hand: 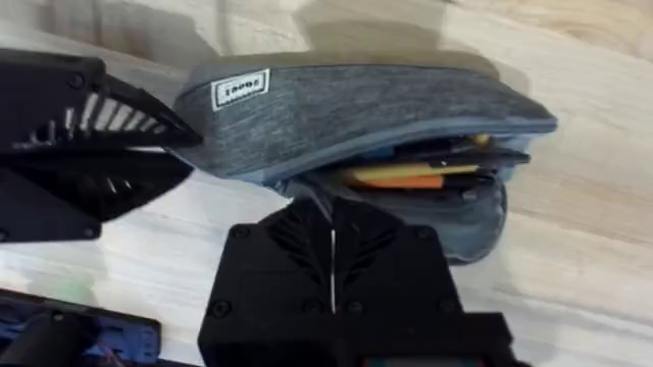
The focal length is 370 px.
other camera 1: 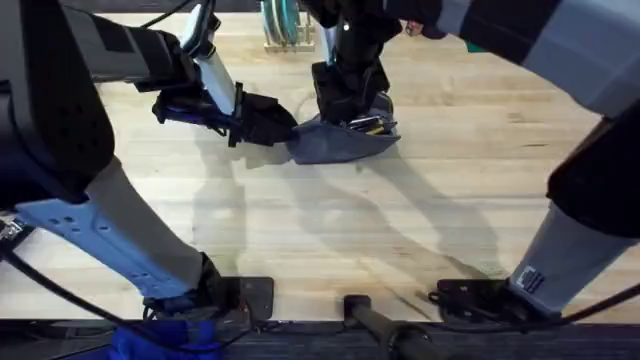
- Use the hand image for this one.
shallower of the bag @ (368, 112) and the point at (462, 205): the bag @ (368, 112)
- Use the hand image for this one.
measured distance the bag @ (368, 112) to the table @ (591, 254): 0.272 metres
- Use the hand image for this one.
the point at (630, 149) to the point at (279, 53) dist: 0.270 metres
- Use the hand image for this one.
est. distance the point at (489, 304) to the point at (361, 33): 0.294 metres
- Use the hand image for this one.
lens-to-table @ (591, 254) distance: 0.336 metres
